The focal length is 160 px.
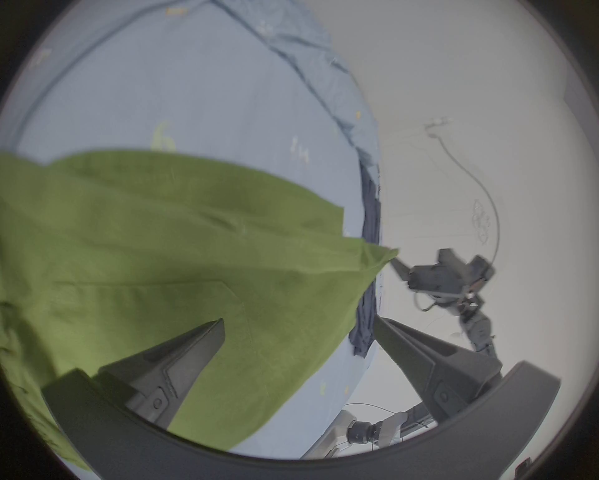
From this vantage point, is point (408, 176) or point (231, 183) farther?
point (408, 176)

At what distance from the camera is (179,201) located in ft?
0.34

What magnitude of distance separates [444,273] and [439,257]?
35mm

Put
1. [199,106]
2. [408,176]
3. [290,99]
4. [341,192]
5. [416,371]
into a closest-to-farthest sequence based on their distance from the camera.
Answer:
[416,371] < [199,106] < [290,99] < [341,192] < [408,176]

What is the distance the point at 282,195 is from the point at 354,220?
0.31 meters

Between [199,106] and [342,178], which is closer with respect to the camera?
[199,106]

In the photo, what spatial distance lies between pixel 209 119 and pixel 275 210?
120mm

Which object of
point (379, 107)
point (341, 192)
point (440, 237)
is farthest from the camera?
point (379, 107)

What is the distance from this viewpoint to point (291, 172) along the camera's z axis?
0.23m

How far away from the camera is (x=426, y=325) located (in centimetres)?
62.0

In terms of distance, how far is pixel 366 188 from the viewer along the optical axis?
549 millimetres

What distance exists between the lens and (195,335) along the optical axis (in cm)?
6.5

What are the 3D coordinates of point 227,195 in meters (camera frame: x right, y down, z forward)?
(-0.063, -0.040, 0.134)

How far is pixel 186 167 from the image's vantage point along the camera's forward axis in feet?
0.34

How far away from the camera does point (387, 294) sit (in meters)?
0.77

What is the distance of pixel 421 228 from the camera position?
724mm

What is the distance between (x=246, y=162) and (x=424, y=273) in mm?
324

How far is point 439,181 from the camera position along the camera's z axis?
2.239 ft

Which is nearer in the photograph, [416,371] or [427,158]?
[416,371]

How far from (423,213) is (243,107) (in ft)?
3.04

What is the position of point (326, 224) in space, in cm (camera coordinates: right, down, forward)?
(4.7, -2.7, 28.1)

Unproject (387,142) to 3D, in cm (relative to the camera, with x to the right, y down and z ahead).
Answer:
(58.8, -64.7, 89.6)

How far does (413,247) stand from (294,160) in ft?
2.63
